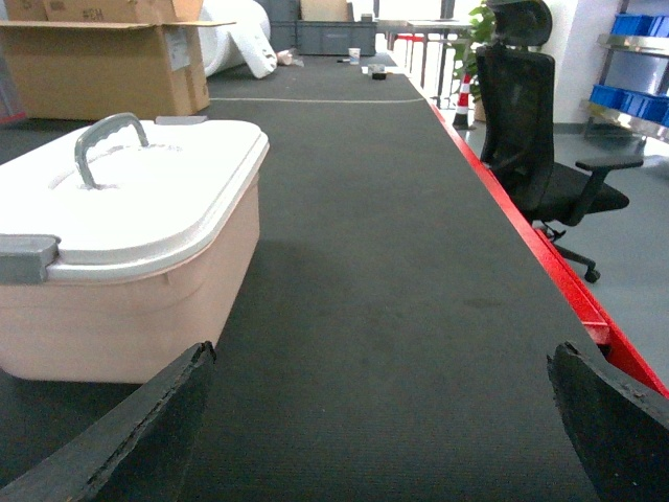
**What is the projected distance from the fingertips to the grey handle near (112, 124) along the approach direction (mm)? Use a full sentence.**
The approach depth from the fingertips to the grey handle near (112, 124) is about 316 millimetres.

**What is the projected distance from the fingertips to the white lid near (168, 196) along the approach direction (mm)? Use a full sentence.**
The approach depth from the fingertips to the white lid near (168, 196) is about 235 millimetres.

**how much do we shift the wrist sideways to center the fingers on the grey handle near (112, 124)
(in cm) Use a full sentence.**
Laterally, the grey handle near (112, 124) lies away from the gripper tips by 22.6 centimetres to the left.

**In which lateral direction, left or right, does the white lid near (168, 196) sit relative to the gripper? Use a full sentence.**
In the photo, the white lid near (168, 196) is found to the left of the gripper.

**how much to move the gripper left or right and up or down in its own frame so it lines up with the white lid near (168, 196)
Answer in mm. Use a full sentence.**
To line the gripper up with the white lid near (168, 196) in its own frame, it should move 151 millimetres to the left and 52 millimetres down.

